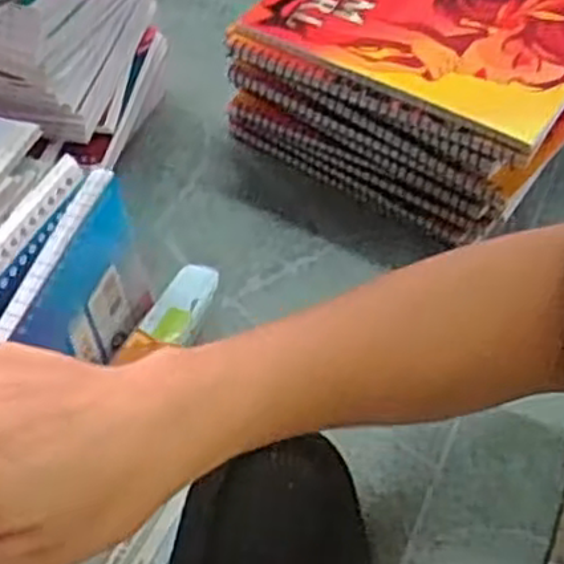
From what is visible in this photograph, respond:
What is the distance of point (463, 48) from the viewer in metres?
0.55

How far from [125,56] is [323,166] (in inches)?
5.97

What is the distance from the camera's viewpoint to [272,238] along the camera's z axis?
0.59 m

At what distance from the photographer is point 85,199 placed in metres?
0.37

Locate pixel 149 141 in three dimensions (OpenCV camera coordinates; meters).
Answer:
(-0.095, -0.101, 0.634)

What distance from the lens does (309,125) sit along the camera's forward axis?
0.59 meters

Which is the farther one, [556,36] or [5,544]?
[556,36]

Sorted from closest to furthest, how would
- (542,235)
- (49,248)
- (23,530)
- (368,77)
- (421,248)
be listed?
(23,530) → (49,248) → (542,235) → (368,77) → (421,248)

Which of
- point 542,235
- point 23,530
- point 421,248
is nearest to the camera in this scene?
point 23,530

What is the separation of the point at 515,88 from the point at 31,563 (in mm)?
382

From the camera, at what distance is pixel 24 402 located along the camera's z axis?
0.934 ft

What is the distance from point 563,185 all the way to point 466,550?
273 millimetres

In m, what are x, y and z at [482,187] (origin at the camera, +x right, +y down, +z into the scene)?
(0.117, -0.055, 0.529)

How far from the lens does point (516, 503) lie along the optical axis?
19.40 inches

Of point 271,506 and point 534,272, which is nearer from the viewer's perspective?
point 534,272

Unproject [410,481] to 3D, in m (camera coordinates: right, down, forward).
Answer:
(0.069, 0.107, 0.495)

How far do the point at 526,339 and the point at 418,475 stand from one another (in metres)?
0.15

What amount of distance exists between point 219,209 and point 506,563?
284 mm

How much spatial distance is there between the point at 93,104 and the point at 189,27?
21.4 cm

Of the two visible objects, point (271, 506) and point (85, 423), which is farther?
point (271, 506)

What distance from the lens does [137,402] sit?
11.53 inches

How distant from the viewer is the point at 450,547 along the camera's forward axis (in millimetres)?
474

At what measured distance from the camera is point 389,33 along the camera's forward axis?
1.794 feet
